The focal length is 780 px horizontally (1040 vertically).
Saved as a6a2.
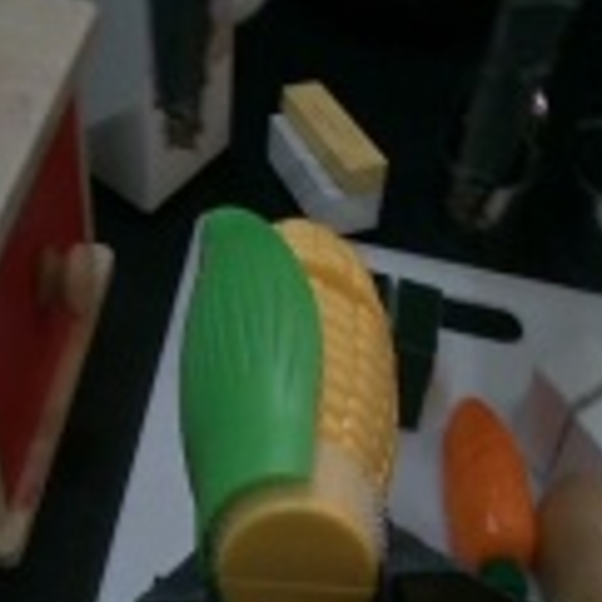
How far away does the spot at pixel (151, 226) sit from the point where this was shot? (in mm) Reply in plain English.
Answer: Close to 401 millimeters.
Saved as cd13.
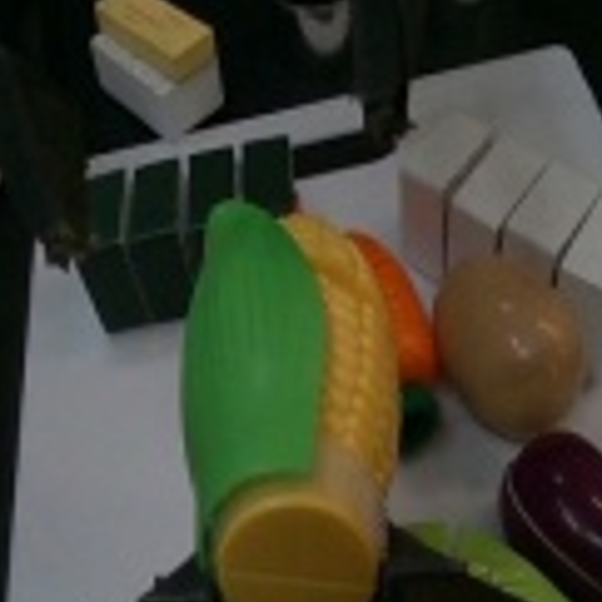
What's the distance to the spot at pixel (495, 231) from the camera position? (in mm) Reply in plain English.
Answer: 273 millimeters or so.
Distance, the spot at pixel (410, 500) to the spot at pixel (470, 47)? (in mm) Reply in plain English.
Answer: About 195 millimeters, straight-line.
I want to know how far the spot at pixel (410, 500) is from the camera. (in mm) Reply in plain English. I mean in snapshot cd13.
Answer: Around 260 millimeters.
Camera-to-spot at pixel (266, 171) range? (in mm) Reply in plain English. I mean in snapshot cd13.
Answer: 301 millimeters or so.
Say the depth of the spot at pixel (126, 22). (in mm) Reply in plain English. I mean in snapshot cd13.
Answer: The depth is 383 millimeters.
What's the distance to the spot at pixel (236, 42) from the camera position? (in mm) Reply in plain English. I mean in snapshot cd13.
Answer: 412 millimeters.
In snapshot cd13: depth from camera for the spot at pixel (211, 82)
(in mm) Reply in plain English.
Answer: It's 377 millimeters away.
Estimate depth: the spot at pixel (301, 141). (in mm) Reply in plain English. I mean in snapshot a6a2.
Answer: I'd estimate 422 millimeters.
